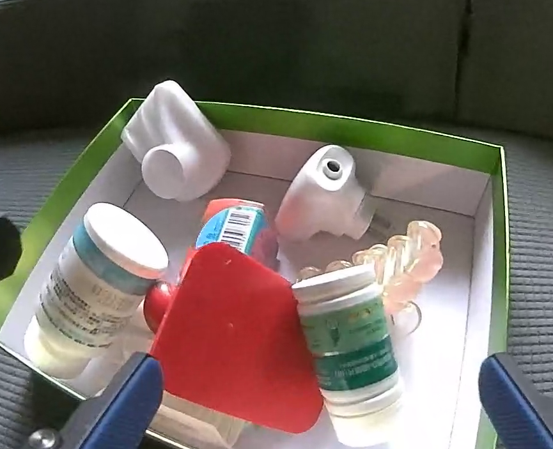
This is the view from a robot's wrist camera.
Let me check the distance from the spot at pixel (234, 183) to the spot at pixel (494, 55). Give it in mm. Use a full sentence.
distance from the spot at pixel (234, 183) to the spot at pixel (494, 55) is roughly 285 mm
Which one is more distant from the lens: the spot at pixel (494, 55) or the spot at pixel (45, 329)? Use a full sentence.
Of the two, the spot at pixel (494, 55) and the spot at pixel (45, 329), the farther is the spot at pixel (494, 55).
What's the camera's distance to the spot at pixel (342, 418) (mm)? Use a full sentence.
The estimated depth of the spot at pixel (342, 418) from the camera is 162 mm.
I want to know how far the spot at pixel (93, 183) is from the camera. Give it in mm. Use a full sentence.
In this image, the depth of the spot at pixel (93, 183) is roughly 273 mm.
